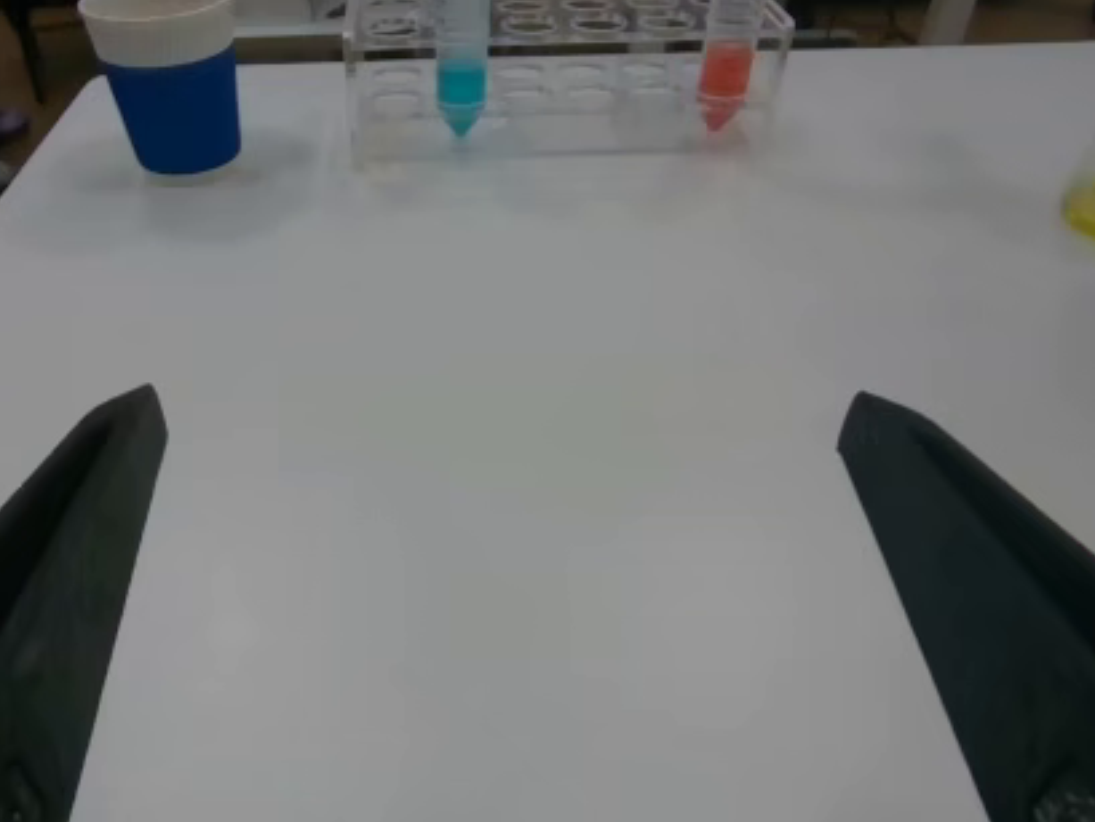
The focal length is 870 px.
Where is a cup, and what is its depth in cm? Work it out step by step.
Location: (172, 44)
Endpoints: (107, 78), (235, 71)
Apparent size = √((235 − 107)² + (78 − 71)²) = 128 px
True size ≈ 6.5 cm
Distance from the camera = focal length × true size ÷ apparent size = 870 × 6.5 ÷ 128 = 44.2 cm
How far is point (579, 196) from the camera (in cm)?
46.3
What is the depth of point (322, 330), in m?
0.380
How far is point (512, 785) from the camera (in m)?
0.231
